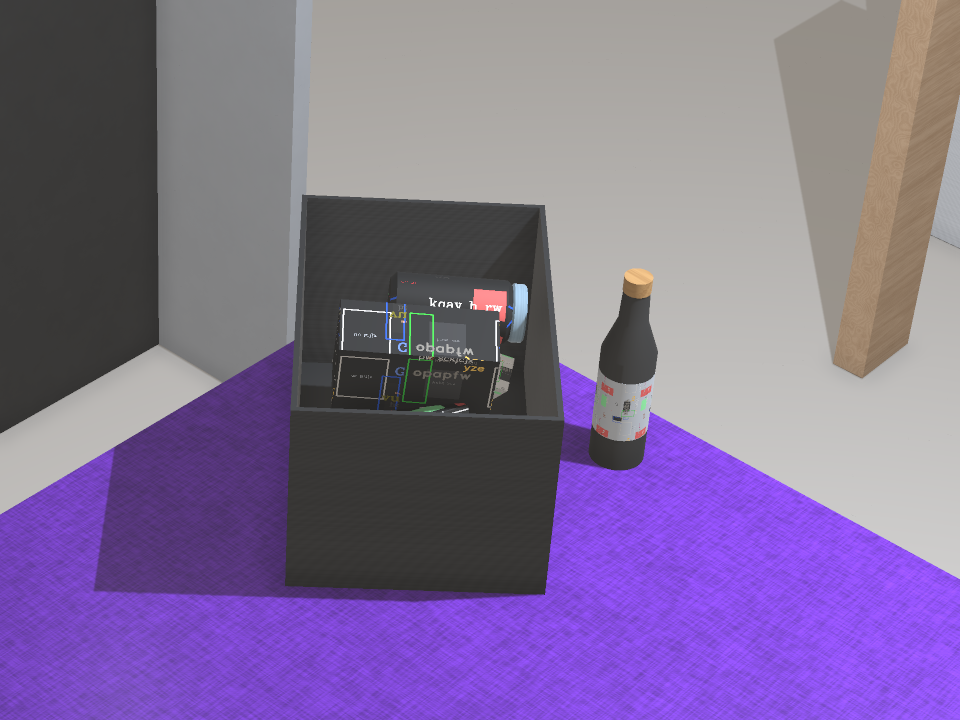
How far into the scene is point (685, 188), counting from the camera? Answer in meters. Reply in plain English.
Answer:
That's 4.8 meters.
Tell which is farther away: point (136, 42) or the box near (414, 356). Reply in plain English.
Answer:
Point (136, 42) is further away.
Next: point (182, 212) or the bottle near (625, 380), which is closer to the camera? Reply in plain English.
Answer:
Closer: the bottle near (625, 380)
Which has the larger distance to the camera, point (435, 197) or point (546, 387)? Reply in plain English.
Answer:
Point (435, 197), it's more distant.
Please report the distance between the lens and point (53, 289). Answer in meters. Reply in plain English.
Answer:
Estimated at 4.0 meters.
From this vantage point, how far off is point (149, 340)? Answer in meters. Reply in plain English.
Answer:
Maybe 4.2 meters.
